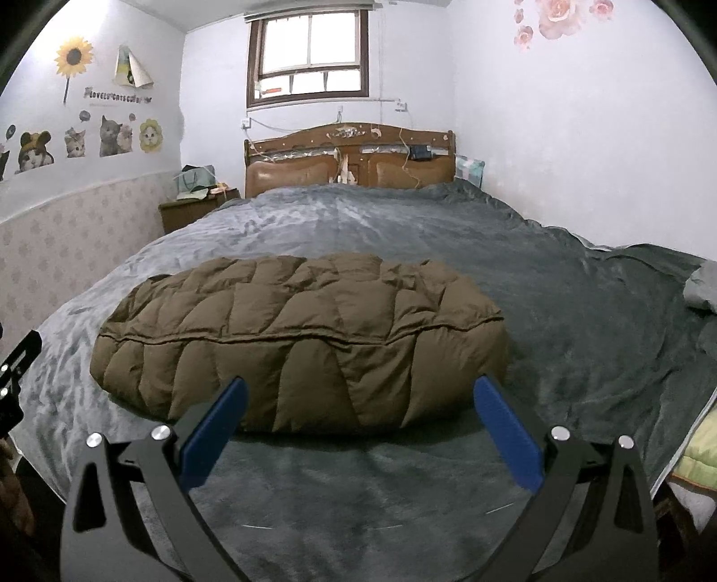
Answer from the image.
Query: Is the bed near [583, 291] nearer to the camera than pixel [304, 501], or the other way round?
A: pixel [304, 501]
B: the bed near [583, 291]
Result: A
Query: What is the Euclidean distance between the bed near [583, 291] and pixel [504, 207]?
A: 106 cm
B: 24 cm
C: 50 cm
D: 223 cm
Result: A
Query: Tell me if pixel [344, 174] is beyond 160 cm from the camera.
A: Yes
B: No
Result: A
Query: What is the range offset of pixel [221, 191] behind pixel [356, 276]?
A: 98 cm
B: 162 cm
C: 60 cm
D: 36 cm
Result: B
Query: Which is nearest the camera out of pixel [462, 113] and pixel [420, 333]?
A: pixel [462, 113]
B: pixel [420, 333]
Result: B
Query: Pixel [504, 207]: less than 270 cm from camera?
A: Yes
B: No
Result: A
